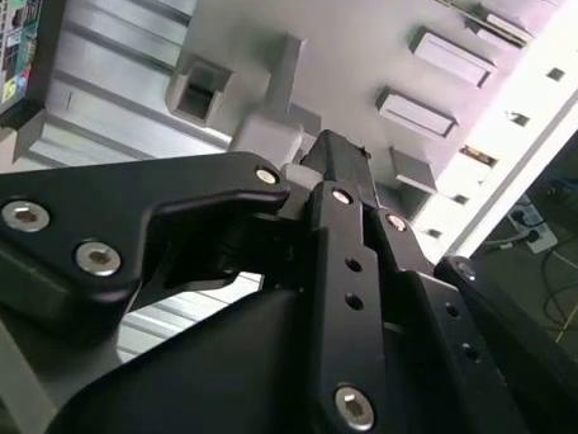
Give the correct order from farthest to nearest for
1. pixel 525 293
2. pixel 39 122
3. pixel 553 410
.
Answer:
pixel 525 293, pixel 39 122, pixel 553 410

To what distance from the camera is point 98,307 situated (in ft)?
0.23

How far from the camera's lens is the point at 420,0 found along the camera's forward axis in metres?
0.32

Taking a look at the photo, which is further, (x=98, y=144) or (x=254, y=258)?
(x=98, y=144)

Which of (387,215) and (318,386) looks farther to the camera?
(387,215)

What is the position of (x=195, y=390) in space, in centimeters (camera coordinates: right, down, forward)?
(-1.2, 2.3, 6.8)

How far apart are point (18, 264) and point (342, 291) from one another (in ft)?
0.17

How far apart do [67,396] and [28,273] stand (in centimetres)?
1.7

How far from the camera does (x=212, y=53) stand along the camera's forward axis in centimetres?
34.8

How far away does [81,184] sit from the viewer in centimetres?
8.6

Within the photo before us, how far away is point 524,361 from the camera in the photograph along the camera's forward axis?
0.10 meters

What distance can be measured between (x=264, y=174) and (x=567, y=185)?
139.0 centimetres

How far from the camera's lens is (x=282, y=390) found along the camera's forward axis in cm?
7.4

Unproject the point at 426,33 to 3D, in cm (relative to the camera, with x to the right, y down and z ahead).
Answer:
(9.0, -11.9, 31.8)

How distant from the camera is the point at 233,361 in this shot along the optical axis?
7.5 cm

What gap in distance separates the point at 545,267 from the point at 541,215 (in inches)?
8.13

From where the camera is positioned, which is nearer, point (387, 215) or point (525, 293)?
point (387, 215)

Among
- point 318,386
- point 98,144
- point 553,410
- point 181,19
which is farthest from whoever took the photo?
point 98,144

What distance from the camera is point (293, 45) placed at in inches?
12.83

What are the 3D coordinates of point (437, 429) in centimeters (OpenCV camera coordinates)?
(2.3, 3.2, 7.8)

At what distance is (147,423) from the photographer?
6.1 cm

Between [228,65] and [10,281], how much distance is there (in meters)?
0.30

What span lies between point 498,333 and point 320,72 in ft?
0.90
